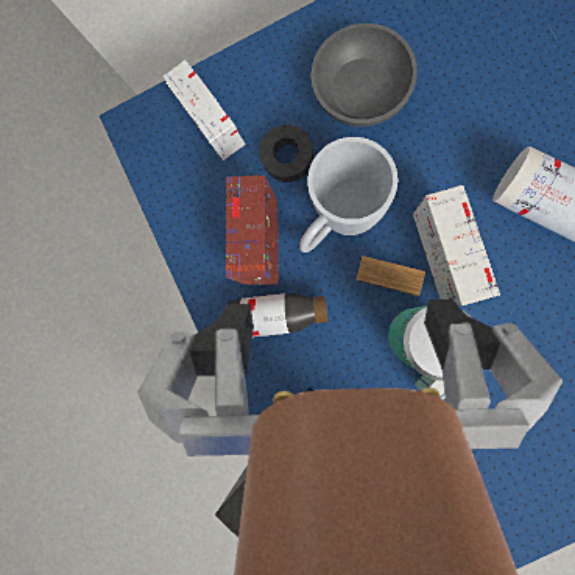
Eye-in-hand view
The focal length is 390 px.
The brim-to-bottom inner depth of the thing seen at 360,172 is 8.5 cm.
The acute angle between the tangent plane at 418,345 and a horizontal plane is 1°.
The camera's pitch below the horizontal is 81°.
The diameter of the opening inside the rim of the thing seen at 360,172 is 7.9 cm.
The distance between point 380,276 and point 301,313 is 10.3 cm.
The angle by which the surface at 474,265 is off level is 0°.
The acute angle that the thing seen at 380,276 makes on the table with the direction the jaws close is 17°.
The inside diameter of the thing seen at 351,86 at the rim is 11.1 cm.
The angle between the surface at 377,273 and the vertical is 89°.
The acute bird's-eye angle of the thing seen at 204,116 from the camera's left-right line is 54°.
